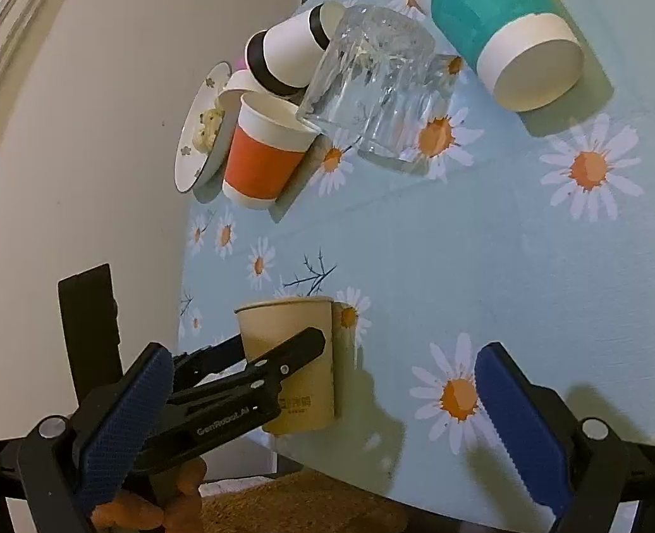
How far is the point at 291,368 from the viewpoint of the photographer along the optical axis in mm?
219

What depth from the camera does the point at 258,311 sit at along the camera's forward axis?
25.1 cm

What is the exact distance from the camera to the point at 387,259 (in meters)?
0.253

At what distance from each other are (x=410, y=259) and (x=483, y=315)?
0.205ft

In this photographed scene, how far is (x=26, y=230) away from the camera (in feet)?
2.057

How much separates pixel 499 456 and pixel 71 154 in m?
0.913

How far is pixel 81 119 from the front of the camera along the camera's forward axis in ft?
2.361

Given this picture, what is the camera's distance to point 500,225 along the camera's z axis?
190 mm

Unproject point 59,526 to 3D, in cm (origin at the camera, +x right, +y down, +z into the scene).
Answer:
(-4.4, 4.4, 4.2)

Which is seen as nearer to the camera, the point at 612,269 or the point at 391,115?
the point at 612,269

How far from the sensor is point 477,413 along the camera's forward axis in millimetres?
183

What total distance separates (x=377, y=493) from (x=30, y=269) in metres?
0.769

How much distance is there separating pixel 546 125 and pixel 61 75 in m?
0.984

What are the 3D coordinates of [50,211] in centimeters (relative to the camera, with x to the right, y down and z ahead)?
(-58.6, -10.9, 66.5)

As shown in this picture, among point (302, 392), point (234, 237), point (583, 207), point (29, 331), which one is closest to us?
point (583, 207)

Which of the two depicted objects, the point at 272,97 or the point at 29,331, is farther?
the point at 29,331

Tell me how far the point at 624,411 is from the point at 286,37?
0.354 metres

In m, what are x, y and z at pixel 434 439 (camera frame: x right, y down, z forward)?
(0.061, 0.099, 0.201)

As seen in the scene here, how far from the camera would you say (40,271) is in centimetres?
64.0

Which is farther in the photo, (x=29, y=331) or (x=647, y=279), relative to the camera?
(x=29, y=331)

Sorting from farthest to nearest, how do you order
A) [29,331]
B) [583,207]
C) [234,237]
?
[29,331], [234,237], [583,207]

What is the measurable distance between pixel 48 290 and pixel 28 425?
0.293m

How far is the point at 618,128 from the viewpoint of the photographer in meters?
0.138
